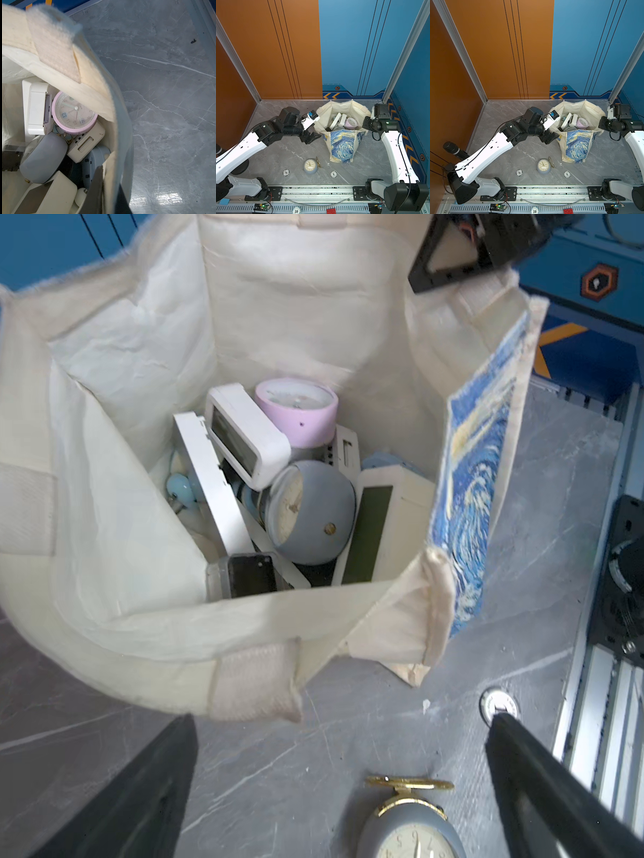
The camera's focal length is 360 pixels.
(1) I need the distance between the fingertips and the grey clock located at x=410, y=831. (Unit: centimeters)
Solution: around 25.7 cm
